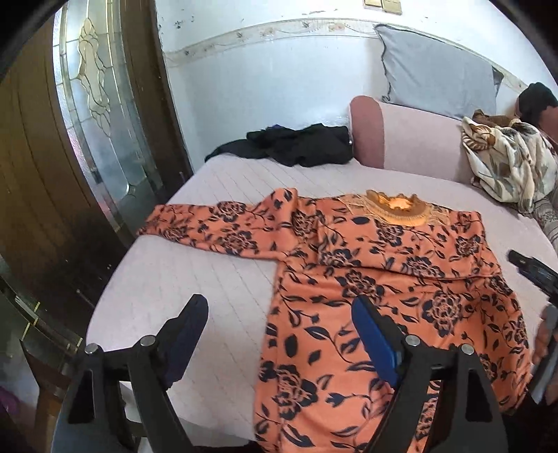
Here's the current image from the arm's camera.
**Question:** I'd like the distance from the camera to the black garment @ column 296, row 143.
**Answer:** 60.9 centimeters

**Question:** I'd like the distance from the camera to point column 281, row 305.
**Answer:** 28.4 centimeters

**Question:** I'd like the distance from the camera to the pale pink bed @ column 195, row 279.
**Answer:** 34.4 centimeters

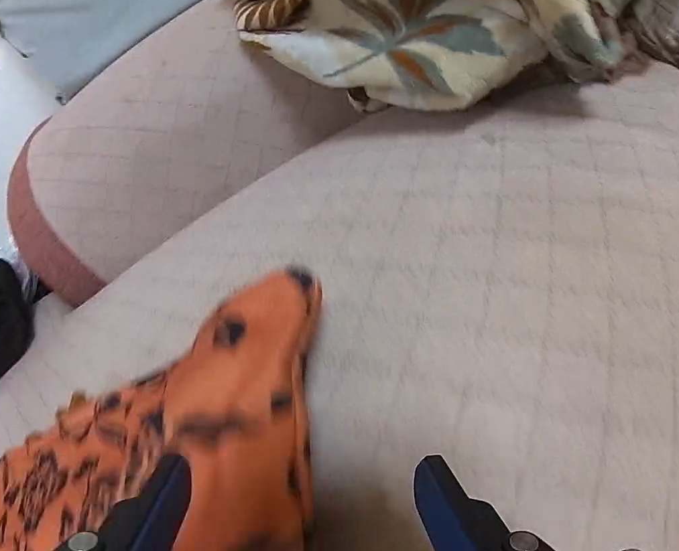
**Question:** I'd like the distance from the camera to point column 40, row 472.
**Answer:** 22.5 centimeters

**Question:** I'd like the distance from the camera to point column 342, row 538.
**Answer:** 14.4 centimeters

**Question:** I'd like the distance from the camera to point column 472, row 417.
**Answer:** 16.0 centimeters

